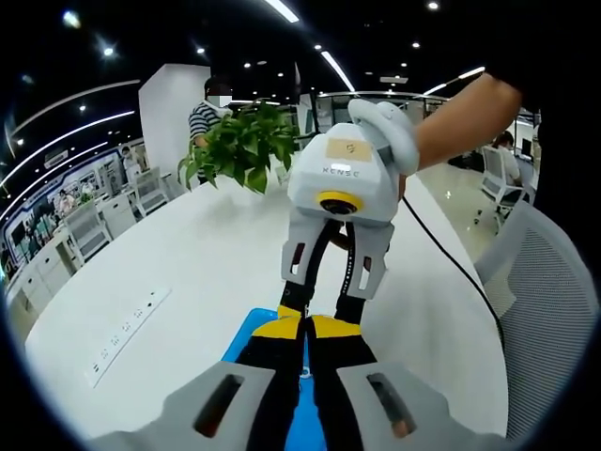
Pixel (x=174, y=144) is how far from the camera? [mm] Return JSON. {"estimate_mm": 2480}
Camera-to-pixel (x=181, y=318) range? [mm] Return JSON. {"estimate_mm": 257}
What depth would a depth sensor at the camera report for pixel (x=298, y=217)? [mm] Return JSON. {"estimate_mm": 167}
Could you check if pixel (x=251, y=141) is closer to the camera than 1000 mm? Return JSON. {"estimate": true}
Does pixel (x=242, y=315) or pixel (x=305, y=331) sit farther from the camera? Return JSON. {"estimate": "pixel (x=242, y=315)"}
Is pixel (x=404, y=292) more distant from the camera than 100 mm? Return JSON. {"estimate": true}
